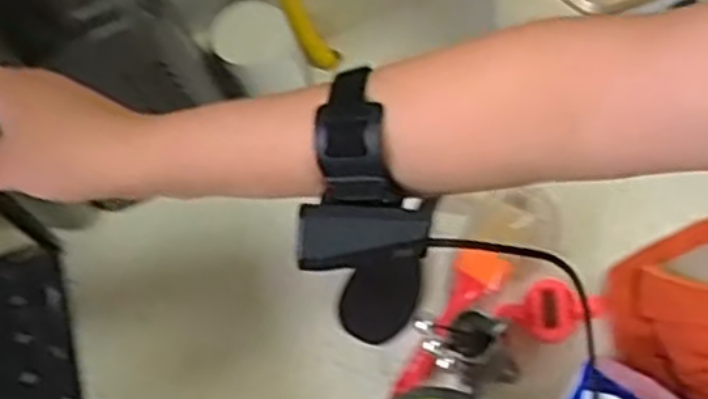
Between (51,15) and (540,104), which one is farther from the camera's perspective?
(51,15)

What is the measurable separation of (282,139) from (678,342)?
379 millimetres

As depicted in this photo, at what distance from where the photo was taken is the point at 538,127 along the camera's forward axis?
1.405 feet

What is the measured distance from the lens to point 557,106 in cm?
41.6

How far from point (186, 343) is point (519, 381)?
10.99 inches

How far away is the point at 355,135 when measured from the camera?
1.478 ft

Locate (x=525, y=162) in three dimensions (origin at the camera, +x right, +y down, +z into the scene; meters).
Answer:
(0.091, -0.019, 0.448)

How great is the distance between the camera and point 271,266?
0.774 metres

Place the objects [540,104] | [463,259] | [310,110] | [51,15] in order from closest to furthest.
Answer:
[540,104], [310,110], [51,15], [463,259]

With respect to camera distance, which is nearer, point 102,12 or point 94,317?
point 102,12

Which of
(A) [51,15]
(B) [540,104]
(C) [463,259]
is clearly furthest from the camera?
(C) [463,259]

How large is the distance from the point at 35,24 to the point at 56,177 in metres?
0.214

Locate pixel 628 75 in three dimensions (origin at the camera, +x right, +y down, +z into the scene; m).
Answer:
(0.129, -0.058, 0.388)

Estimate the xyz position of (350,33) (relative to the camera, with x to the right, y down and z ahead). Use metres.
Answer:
(-0.003, -0.175, 0.905)

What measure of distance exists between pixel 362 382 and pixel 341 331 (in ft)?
0.153

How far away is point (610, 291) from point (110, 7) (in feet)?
1.505

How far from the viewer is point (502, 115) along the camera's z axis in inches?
17.00

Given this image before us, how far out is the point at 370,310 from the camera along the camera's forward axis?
759 millimetres

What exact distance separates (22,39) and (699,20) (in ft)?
1.624

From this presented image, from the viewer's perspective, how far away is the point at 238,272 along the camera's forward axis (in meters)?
0.773

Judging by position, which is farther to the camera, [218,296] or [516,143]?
[218,296]

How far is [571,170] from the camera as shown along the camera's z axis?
44.7 cm

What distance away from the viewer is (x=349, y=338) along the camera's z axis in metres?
0.761
